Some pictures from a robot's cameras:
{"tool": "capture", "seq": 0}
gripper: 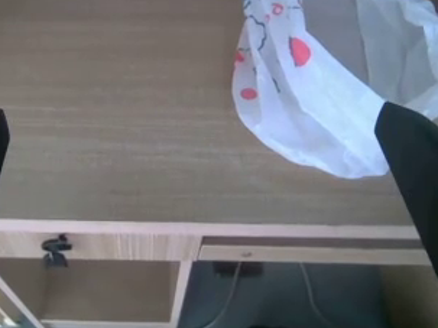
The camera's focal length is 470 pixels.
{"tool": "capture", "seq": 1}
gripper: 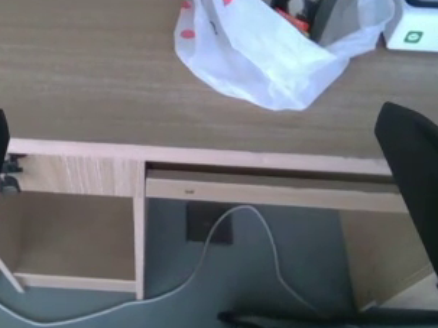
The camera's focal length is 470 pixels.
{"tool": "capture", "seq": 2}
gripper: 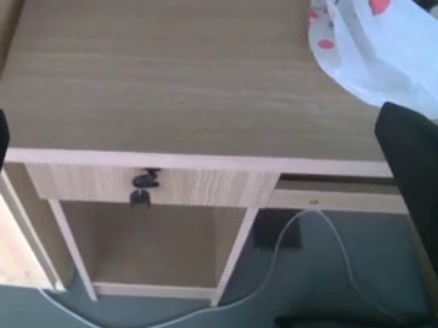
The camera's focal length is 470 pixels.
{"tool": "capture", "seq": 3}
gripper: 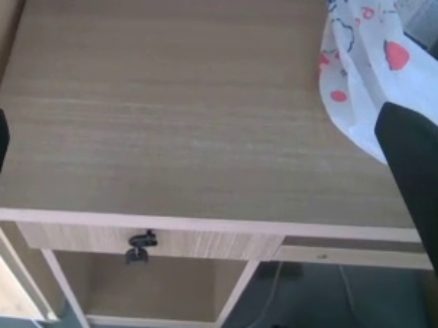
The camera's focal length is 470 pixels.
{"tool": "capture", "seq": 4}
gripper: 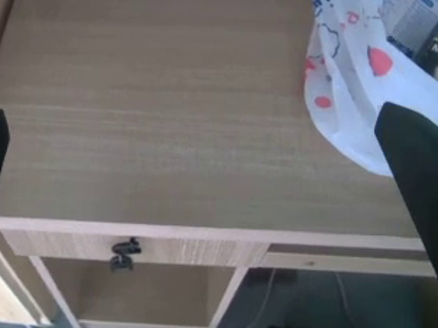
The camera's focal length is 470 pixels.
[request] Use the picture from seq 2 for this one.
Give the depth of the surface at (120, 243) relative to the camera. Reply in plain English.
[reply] About 1015 mm.
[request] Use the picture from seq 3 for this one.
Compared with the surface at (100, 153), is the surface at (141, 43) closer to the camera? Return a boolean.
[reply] False
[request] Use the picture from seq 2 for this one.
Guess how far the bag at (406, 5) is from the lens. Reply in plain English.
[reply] Approximately 464 mm.
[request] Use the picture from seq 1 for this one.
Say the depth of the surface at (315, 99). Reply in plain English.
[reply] That's 539 mm.
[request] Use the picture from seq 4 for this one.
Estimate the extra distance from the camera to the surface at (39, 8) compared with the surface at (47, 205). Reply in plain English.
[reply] 133 mm more distance.
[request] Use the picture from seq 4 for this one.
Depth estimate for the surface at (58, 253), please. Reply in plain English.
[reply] About 532 mm from the camera.
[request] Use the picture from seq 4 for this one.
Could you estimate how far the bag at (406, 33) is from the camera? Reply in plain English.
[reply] It's 542 mm away.
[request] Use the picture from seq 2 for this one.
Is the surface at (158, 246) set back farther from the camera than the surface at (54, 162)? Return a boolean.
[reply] True
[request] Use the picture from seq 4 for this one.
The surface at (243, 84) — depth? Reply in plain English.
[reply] I'd estimate 536 mm.
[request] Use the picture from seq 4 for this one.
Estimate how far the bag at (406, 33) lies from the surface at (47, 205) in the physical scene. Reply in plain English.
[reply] Estimated: 413 mm.
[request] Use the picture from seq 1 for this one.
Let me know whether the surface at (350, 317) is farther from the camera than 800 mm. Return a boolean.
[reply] True
